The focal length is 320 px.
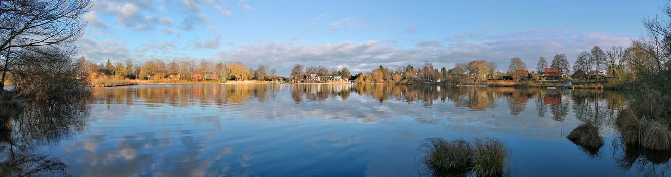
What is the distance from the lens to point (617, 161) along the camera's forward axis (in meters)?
8.21

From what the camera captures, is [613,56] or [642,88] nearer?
[642,88]

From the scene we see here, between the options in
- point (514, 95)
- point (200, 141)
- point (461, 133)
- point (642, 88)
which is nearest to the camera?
point (200, 141)

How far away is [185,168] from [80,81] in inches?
1310

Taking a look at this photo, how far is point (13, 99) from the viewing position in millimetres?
19859

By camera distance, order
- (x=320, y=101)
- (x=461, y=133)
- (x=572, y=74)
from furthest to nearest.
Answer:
(x=572, y=74), (x=320, y=101), (x=461, y=133)

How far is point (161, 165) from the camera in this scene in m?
7.08

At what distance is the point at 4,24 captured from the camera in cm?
1033

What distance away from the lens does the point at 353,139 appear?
10.4m

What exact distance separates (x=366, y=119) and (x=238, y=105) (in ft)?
34.7

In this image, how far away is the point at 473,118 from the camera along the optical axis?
1628 centimetres

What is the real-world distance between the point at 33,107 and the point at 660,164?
95.0 ft

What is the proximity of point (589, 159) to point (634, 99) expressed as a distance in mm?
9679

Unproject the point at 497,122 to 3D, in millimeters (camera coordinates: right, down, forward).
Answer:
(7477, 1580, 14711)

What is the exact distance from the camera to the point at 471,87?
78.8 meters

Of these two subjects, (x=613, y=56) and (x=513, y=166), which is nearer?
(x=513, y=166)

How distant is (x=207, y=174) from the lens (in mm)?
6527

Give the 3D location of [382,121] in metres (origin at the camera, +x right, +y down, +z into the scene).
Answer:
(2.19, 1.53, 14.73)

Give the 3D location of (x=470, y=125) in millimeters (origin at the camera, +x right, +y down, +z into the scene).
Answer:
(5755, 1593, 13625)

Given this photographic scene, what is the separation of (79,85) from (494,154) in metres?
39.5

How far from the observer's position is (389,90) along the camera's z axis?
55625mm

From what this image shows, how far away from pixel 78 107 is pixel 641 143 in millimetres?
27387

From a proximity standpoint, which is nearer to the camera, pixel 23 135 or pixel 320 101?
pixel 23 135
